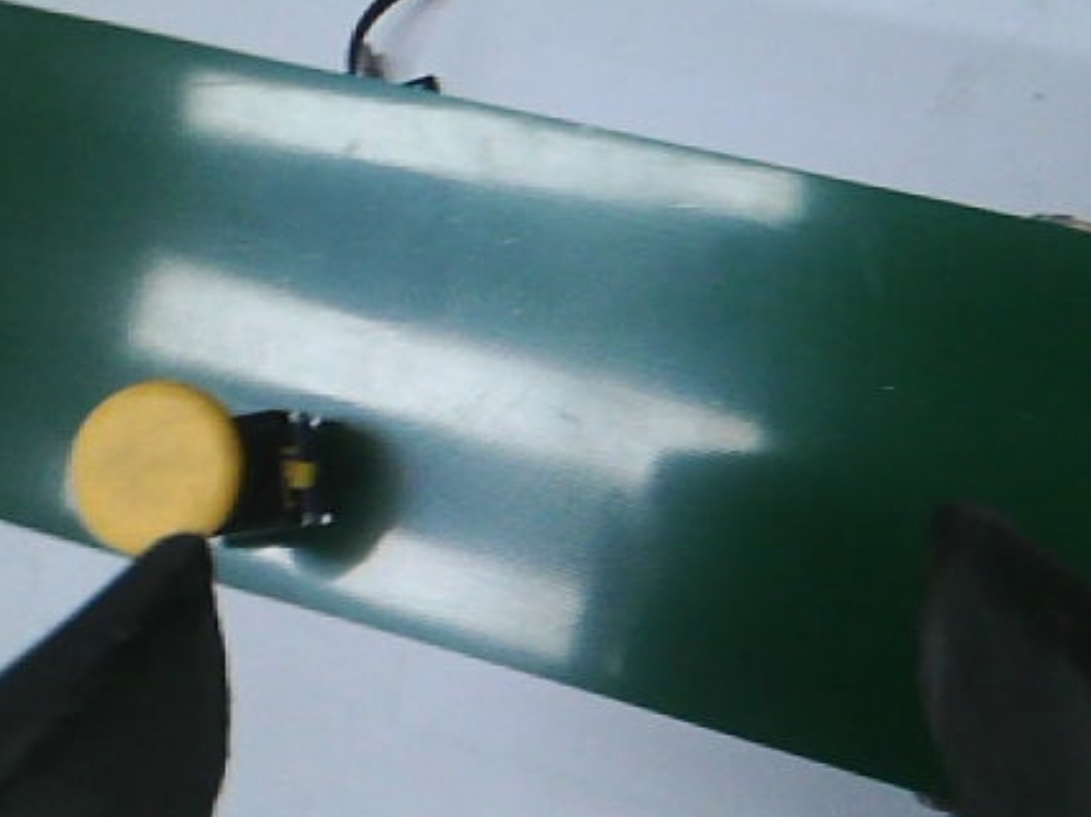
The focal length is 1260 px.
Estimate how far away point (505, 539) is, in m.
0.33
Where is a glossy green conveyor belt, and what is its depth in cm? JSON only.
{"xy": [659, 398], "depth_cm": 33.0}
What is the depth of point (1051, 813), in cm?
8.9
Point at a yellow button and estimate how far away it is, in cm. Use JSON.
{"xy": [160, 449], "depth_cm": 27.5}
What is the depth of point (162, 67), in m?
0.36
